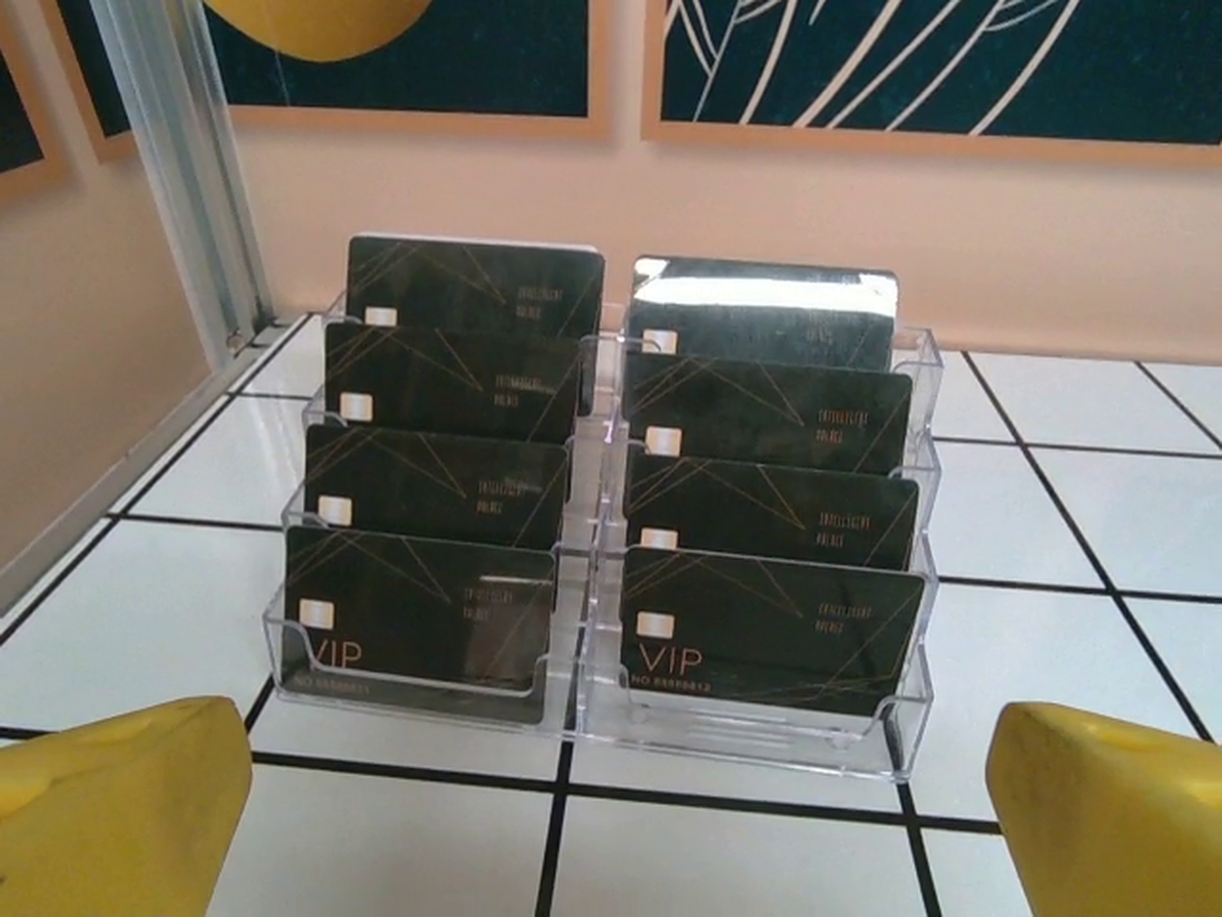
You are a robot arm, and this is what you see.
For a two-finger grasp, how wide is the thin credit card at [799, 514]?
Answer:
about 1.1 in
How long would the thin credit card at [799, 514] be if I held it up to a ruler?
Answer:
about 3.4 in
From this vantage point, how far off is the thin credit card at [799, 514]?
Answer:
about 9.0 in
